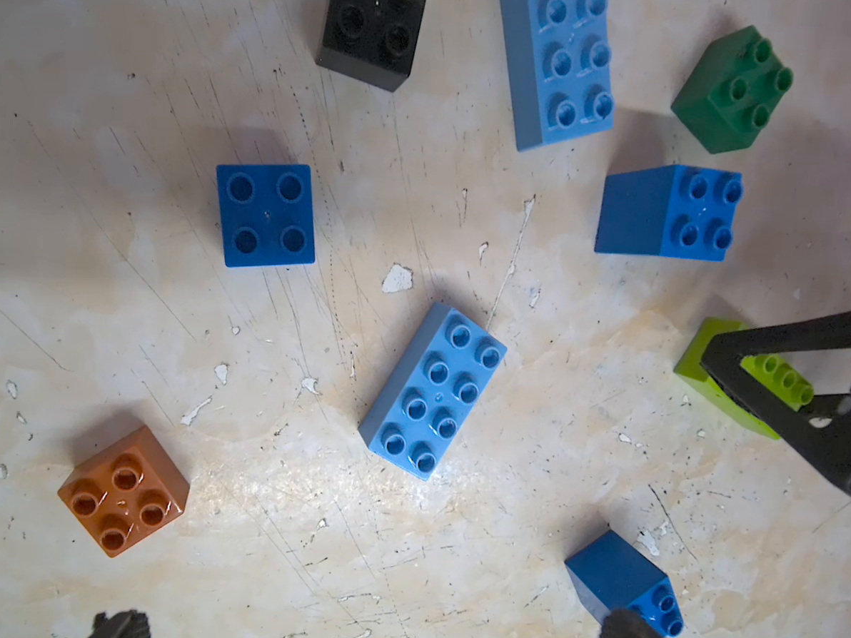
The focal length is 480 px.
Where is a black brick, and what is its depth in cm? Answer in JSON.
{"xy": [375, 23], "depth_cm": 15.8}
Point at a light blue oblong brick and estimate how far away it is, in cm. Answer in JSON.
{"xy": [434, 390], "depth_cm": 19.4}
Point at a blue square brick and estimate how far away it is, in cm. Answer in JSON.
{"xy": [264, 215], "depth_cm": 16.3}
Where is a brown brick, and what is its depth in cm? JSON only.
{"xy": [123, 489], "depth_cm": 16.9}
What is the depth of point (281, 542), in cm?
21.4
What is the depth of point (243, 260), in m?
0.165
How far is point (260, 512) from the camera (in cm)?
20.8
